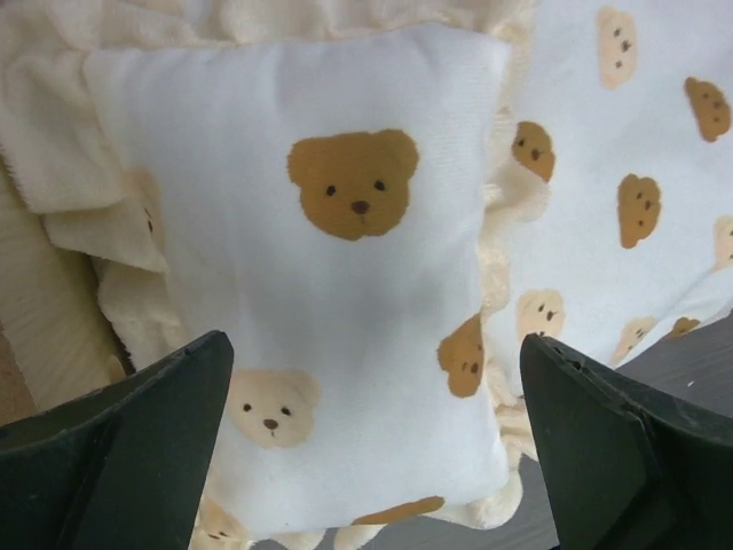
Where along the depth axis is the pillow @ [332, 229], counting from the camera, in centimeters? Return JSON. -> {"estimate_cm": 15.8}
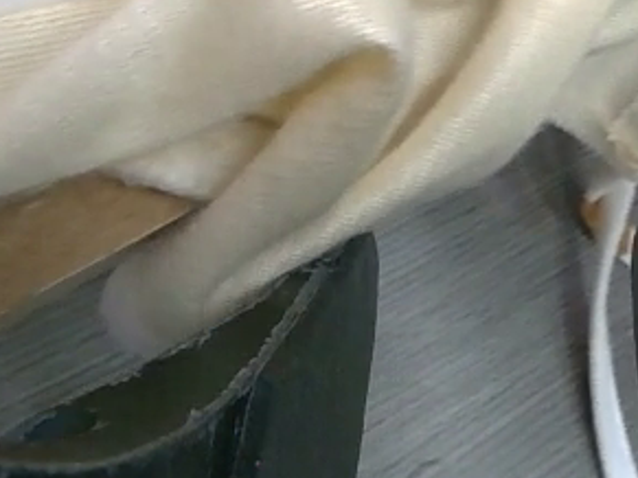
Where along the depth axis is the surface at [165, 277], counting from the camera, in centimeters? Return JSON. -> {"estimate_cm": 13.0}
